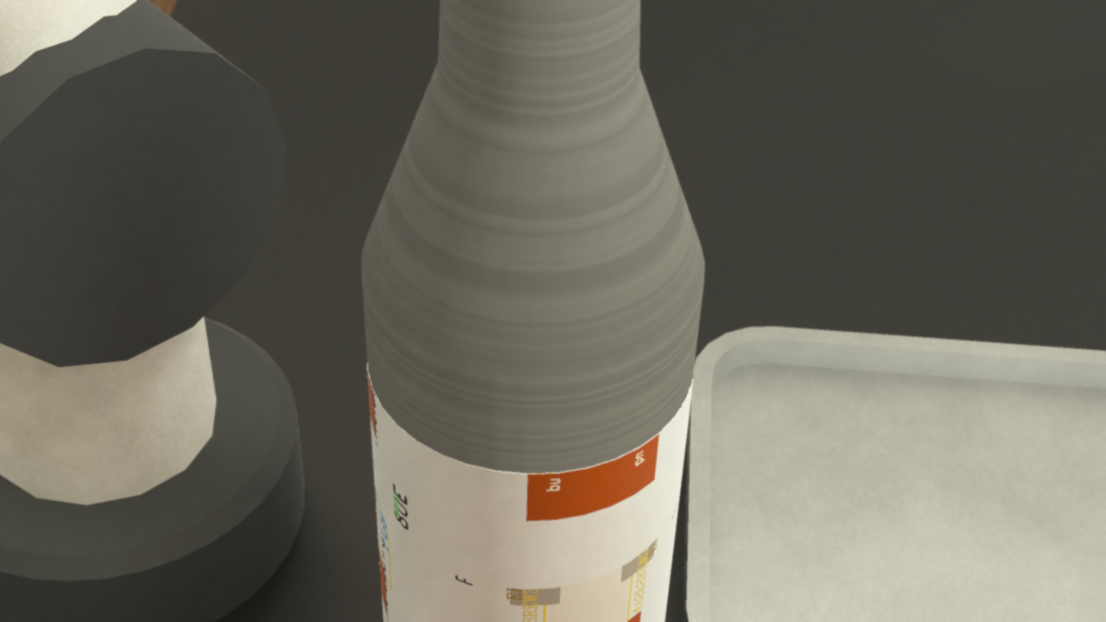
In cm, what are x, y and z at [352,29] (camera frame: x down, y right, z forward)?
(-10.4, -7.4, 59.8)

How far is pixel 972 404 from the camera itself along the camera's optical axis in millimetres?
453

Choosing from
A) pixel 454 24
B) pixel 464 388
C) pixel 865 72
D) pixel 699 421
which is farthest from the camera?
pixel 865 72

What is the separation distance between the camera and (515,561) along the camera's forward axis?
0.956 ft

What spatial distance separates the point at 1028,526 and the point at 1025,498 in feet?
0.03

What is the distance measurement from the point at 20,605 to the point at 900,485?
223 mm

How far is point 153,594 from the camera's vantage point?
37.1 cm

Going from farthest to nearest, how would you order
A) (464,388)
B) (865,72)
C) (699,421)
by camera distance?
(865,72) → (699,421) → (464,388)

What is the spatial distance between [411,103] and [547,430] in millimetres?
311

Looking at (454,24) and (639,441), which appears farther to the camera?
(639,441)

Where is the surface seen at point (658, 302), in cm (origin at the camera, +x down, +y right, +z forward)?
(-0.1, 1.7, 26.6)

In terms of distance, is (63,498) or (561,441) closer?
(561,441)

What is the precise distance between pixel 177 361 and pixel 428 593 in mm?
94

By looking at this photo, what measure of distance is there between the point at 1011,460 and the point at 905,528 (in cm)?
4.1

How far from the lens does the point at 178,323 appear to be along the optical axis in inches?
13.38

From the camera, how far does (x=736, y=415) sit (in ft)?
1.47

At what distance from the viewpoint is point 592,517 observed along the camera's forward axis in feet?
0.94

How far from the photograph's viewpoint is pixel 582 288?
10.11 inches

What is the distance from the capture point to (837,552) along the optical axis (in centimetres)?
41.1

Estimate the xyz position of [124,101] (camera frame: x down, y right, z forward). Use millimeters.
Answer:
(-39, -79, 300)

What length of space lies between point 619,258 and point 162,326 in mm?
122

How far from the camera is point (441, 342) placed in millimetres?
263
